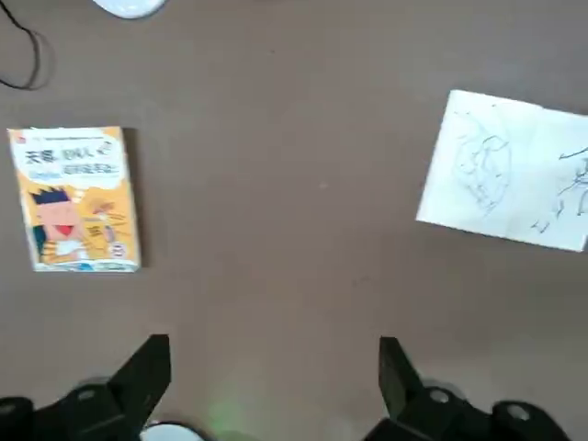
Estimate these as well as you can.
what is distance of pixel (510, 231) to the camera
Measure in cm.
~58.5cm
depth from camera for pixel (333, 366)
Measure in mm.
~652mm
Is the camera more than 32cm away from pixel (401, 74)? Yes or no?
Yes
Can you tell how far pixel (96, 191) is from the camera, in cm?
~56.6cm
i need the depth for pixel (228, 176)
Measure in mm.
~581mm
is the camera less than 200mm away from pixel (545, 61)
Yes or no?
No
